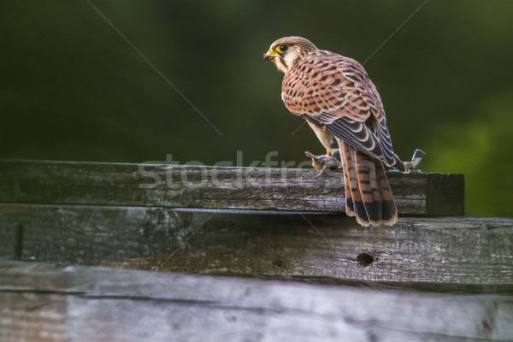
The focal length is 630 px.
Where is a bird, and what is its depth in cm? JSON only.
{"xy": [342, 121], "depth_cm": 88.1}
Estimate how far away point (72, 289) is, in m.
0.657
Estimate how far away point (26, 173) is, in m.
0.731
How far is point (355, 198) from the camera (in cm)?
71.6
